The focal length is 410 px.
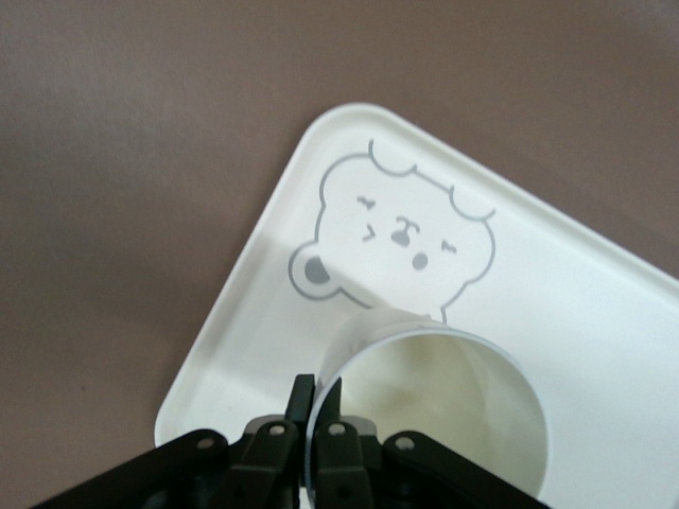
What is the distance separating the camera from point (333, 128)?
0.691 feet

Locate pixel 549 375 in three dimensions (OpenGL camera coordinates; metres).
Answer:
(0.118, -0.067, -0.234)

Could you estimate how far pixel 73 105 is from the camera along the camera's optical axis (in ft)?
0.684

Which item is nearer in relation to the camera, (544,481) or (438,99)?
(544,481)

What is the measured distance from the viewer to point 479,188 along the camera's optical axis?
0.725 feet

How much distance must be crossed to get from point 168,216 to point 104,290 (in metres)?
0.052

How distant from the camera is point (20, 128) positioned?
0.682 feet

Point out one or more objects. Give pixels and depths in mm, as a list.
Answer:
- tray [265, 277]: 218 mm
- cup [447, 424]: 178 mm

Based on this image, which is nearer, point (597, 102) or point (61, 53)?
point (61, 53)

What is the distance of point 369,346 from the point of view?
12.6cm

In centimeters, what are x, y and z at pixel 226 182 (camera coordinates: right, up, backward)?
(-6.1, 4.0, -21.7)

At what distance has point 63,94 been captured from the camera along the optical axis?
208mm

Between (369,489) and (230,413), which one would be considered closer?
(369,489)

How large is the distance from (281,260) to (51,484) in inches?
6.91

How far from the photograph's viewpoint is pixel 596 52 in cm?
22.4

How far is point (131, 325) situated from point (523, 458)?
0.642ft

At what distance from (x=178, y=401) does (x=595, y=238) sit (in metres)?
0.239

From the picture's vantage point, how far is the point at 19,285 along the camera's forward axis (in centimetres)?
21.3
